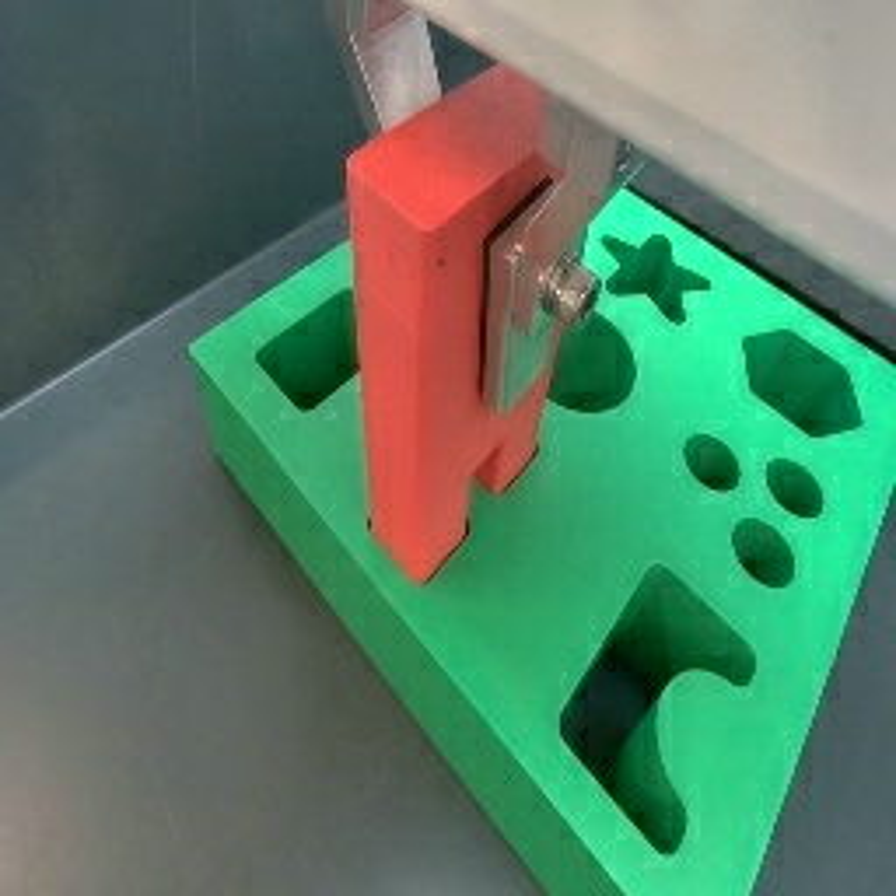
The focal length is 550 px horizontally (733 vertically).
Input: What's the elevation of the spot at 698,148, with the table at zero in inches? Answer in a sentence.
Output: Relative to the table, the height of the spot at 698,148 is 6.6 inches.
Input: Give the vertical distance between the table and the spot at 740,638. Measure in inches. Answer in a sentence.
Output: Measured up from the table, the spot at 740,638 is at 1.9 inches.
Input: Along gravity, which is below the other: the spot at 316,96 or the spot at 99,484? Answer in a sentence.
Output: The one that's lower is the spot at 99,484.
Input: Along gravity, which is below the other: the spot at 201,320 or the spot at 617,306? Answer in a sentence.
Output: The one that's lower is the spot at 201,320.
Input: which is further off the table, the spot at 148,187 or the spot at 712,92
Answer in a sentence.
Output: Of the spot at 148,187 and the spot at 712,92, the spot at 712,92 is higher.
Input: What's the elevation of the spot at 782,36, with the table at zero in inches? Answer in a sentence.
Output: Relative to the table, the height of the spot at 782,36 is 7.0 inches.
